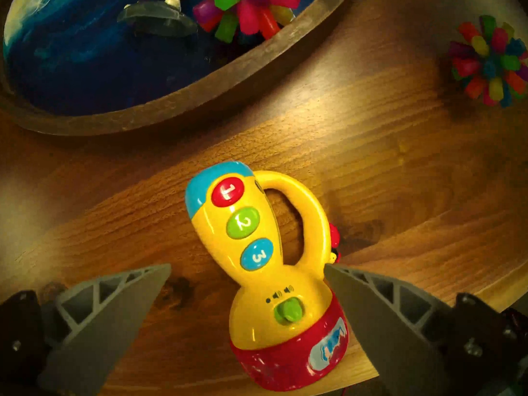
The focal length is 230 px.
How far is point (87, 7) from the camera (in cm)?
17.4
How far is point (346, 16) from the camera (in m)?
0.168
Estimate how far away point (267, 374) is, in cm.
12.4
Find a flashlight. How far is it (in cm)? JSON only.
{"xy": [258, 264], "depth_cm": 14.2}
